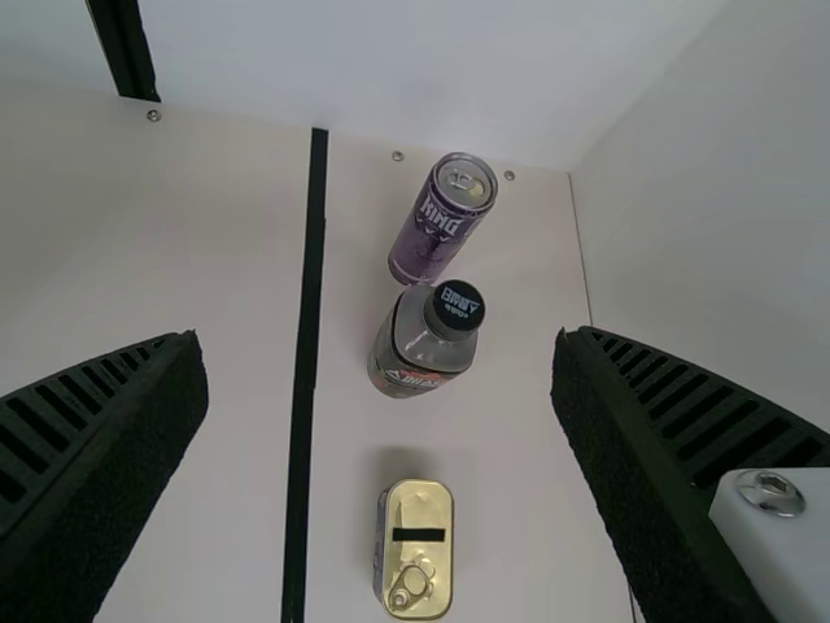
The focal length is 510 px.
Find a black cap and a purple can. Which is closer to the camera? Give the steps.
Black cap: pixel (457, 301), depth ≈ 34.7 cm
Purple can: pixel (457, 197), depth ≈ 39.7 cm
Compare the depths: 34.7 < 39.7
Closer: black cap
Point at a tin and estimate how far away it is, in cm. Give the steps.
Location: (413, 537)
Opposite edges: (375, 549), (452, 550)
Size in the image = √((452 - 375)² + (550 - 549)²) = 77 px
True size ≈ 6.1 cm
Depth = focal length · true size / size in the image = 510 · 6.1 / 77 = 40.4 cm
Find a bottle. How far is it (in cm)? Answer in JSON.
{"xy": [428, 336], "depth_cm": 36.0}
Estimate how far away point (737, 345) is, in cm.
40.0
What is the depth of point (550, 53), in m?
0.48
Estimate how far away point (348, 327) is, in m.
0.49
